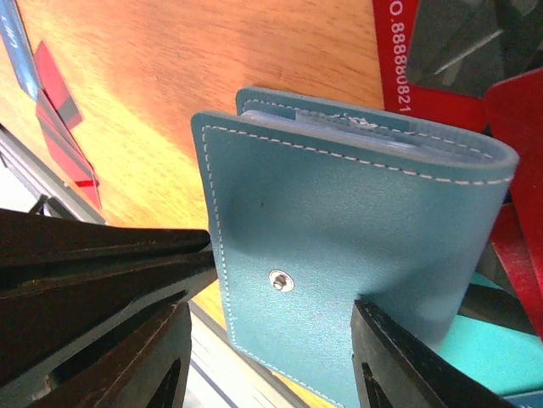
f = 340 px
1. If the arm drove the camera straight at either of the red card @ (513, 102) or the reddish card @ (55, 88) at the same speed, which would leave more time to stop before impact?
The reddish card
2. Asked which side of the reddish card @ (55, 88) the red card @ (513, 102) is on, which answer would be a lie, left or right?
Left
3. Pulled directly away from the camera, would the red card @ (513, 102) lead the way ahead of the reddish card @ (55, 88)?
No
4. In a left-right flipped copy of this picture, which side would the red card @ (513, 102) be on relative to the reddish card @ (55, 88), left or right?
Left
